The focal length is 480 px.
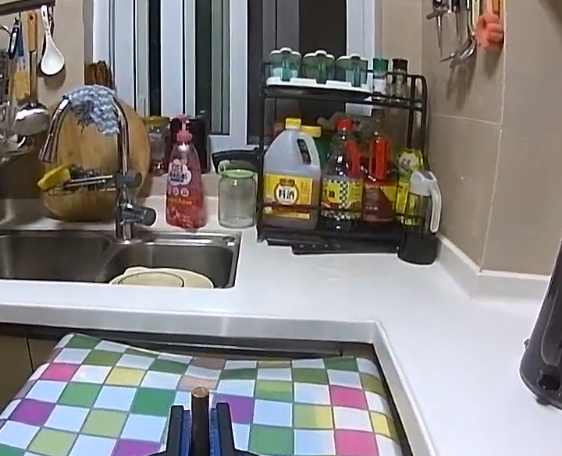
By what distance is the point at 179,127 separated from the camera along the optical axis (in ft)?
3.899

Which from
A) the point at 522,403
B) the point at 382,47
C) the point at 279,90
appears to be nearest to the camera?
the point at 522,403

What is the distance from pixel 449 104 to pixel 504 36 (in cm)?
27.8

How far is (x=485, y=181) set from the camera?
831 mm

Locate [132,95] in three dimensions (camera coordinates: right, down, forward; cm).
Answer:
(-41.3, -39.5, 130.7)

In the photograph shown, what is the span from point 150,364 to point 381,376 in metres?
0.343

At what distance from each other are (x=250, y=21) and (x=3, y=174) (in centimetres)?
80.4

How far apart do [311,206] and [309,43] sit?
498 millimetres

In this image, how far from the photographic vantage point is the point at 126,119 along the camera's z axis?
1056 millimetres

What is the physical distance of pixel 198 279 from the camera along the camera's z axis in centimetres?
100.9

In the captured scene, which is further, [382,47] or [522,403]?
[382,47]

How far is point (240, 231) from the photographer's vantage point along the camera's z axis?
3.875 feet

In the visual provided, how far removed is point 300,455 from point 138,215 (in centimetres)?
75.7

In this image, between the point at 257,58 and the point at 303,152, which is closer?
the point at 303,152

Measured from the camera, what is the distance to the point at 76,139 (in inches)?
38.64

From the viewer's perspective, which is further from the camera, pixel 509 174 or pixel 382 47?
pixel 382 47

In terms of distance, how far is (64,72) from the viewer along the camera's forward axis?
3.779ft

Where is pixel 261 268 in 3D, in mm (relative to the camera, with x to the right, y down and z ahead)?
(-37, 79, 939)

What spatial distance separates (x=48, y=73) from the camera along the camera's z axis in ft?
3.701

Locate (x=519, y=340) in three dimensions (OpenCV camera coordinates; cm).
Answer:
(39.8, 16.5, 70.3)

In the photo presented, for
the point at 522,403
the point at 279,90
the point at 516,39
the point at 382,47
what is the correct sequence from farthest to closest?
the point at 382,47 → the point at 279,90 → the point at 516,39 → the point at 522,403

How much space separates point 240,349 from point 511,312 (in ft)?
1.643

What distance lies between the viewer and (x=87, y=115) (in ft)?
3.157
